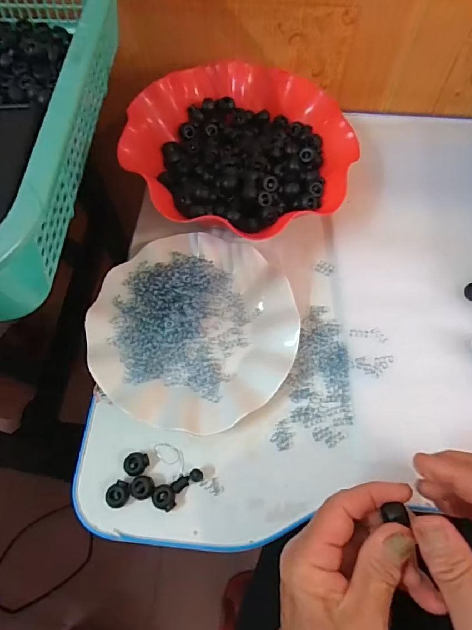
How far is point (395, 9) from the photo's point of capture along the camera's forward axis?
1.381 feet

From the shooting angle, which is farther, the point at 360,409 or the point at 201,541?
the point at 360,409

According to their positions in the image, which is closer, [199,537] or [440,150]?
[199,537]

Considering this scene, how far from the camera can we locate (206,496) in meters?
0.333

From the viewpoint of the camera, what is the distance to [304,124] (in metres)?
0.463

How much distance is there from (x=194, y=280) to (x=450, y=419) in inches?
9.81

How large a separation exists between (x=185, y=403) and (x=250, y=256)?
0.150 meters

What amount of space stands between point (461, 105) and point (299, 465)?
18.32 inches

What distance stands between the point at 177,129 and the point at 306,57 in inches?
6.50

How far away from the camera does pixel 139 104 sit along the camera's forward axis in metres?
0.430

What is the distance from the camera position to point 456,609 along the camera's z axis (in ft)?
0.690

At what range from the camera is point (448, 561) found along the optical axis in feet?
0.708

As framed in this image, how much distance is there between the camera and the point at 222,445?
349 millimetres

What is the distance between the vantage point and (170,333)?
0.379 metres

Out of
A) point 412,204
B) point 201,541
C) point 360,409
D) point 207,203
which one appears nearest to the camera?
point 201,541

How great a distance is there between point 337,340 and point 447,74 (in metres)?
0.340

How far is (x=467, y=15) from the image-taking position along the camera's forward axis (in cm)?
41.8

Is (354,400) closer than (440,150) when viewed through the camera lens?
Yes

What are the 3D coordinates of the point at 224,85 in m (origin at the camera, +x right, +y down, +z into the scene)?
(-0.013, -0.258, 0.473)

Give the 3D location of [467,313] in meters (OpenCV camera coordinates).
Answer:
(0.212, -0.001, 0.385)

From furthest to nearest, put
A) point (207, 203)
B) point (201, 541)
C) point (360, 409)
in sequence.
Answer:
1. point (207, 203)
2. point (360, 409)
3. point (201, 541)

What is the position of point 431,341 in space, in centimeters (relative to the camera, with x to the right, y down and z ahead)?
(17.4, 2.4, 37.6)

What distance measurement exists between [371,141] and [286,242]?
159 mm
